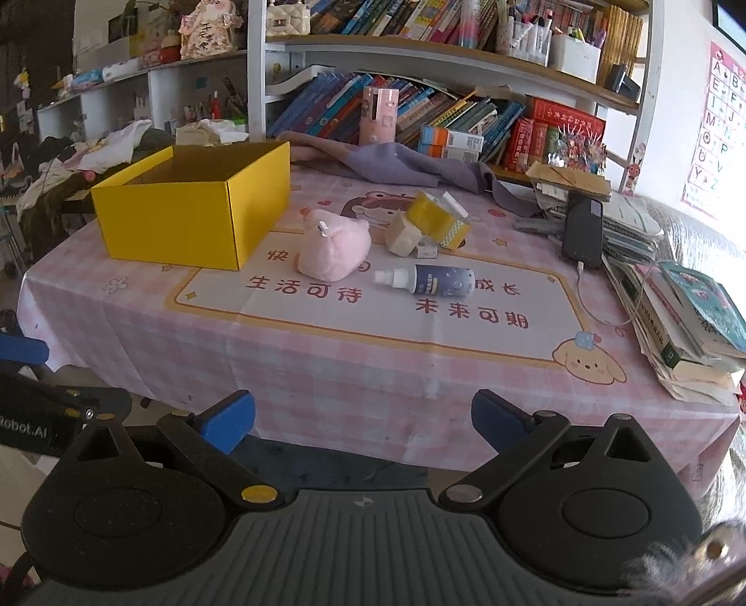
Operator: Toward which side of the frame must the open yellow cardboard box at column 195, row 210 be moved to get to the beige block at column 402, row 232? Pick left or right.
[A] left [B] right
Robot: B
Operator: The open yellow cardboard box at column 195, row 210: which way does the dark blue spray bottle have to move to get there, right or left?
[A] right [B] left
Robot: B
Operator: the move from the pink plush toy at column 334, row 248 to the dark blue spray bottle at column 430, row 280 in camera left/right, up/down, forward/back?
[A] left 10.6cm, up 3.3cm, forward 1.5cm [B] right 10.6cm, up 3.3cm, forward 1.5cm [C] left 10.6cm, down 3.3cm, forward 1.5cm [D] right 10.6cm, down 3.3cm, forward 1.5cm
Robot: D
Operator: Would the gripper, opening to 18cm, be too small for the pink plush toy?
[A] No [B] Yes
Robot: A
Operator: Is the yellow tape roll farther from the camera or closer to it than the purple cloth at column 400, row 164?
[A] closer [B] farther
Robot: A
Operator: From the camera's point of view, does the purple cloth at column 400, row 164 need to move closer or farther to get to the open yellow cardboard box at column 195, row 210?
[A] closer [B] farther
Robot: A
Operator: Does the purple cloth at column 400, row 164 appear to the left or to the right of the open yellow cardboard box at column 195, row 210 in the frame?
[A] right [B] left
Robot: A
